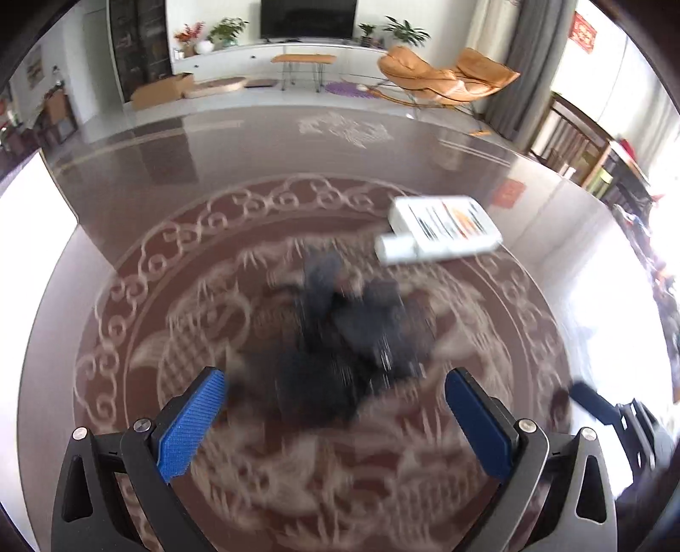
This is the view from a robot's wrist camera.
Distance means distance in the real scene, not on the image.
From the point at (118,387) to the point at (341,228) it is 7.2 inches.
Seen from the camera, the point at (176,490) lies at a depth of 3.5 inches.
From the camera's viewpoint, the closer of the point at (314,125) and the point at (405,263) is the point at (405,263).
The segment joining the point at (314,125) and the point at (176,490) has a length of 13.9 inches.
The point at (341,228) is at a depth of 7.1 inches.
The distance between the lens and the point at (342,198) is 7.7 inches.
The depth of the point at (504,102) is 56.6 inches.
